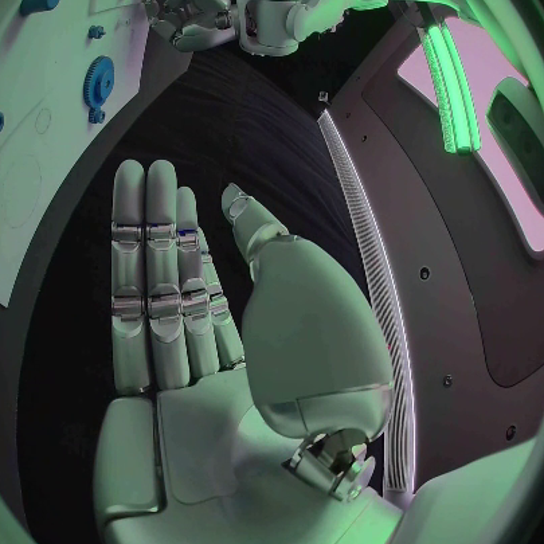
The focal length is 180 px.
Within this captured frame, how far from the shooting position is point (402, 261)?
1.30 m

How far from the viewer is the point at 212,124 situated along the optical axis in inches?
37.46

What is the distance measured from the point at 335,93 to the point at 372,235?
222.9 cm

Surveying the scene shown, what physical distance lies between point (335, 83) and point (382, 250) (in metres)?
2.37

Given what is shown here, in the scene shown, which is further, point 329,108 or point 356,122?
point 329,108

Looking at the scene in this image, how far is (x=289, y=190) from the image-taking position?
48.64 inches

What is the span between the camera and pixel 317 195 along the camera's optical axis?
148.2 cm

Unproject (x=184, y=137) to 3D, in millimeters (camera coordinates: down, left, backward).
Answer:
(-569, 446, -779)

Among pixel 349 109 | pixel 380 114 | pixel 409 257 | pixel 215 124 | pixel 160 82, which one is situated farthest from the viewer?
pixel 349 109

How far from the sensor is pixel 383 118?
5.140 ft

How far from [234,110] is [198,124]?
1.433 ft

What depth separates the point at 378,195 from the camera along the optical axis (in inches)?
62.30

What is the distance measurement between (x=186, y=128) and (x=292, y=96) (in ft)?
7.75

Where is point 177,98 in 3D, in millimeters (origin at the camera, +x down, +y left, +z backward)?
(-865, 558, -821)

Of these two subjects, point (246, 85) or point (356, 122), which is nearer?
point (246, 85)

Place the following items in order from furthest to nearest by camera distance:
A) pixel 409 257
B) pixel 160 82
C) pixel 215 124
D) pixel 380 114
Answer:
pixel 380 114
pixel 409 257
pixel 215 124
pixel 160 82

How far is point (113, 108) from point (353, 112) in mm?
2729

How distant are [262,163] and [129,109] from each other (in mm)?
972

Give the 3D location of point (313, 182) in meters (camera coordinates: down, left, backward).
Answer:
(-0.636, -0.382, -1.530)

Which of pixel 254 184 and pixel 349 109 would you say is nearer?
pixel 254 184

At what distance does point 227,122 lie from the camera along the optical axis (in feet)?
3.44

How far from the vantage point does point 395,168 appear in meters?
1.43

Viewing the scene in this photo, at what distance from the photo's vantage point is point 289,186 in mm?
1254
